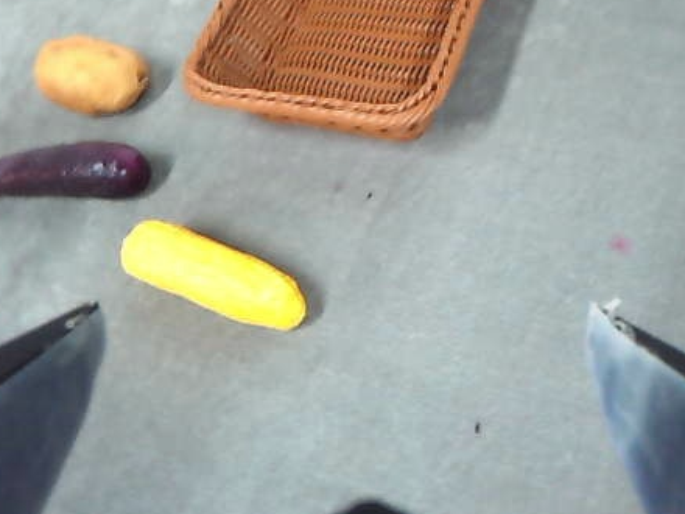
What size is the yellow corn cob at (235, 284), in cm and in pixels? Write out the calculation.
Actual size ≈ 12.5 cm
Edges: (126, 238), (304, 313)
Size in pixels = √((304 - 126)² + (313 - 238)²) = 193 px
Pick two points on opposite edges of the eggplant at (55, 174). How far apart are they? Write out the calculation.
Actual size ≈ 3.6 cm
Edges: (55, 145), (55, 195)
Size in pixels = 195 - 145 = 50 px
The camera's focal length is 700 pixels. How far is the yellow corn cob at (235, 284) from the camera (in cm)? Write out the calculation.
Distance from the camera = focal length · actual size / size in pixels = 700 · 12.5 / 193 = 45.3 cm
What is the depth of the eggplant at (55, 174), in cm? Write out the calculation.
Distance from the camera = focal length · actual size / size in pixels = 700 · 3.6 / 50 = 50.4 cm
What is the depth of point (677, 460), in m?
0.10
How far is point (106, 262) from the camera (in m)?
0.49
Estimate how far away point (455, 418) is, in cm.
37.5
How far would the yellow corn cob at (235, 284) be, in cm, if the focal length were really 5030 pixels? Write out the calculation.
Distance from the camera = focal length · actual size / size in pixels = 5030 · 12.5 / 193 = 325.8 cm
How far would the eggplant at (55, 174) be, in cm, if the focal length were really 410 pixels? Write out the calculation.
Distance from the camera = focal length · actual size / size in pixels = 410 · 3.6 / 50 = 29.5 cm
